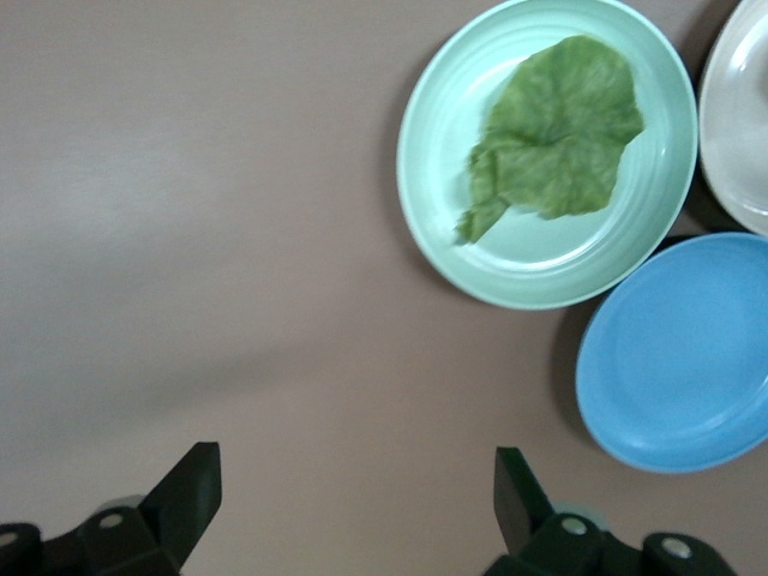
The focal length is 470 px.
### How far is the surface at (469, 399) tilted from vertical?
90°

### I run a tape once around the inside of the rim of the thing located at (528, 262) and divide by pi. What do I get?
0.189 meters

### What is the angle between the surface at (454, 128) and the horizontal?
11°

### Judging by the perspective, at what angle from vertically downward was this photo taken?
16°

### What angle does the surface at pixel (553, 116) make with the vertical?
88°

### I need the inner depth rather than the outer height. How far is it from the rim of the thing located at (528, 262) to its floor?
0.022 meters

